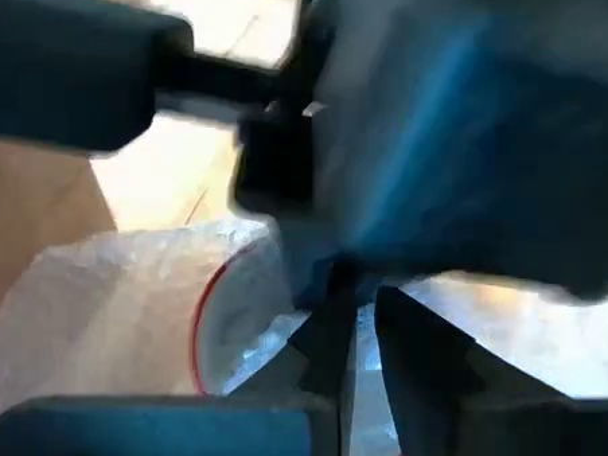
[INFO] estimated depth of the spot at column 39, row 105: 0.10 m
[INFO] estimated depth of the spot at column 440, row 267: 0.07 m
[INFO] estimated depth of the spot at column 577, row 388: 0.25 m
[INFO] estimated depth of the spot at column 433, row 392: 0.06 m
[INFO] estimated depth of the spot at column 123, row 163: 0.32 m
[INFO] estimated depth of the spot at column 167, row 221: 0.29 m
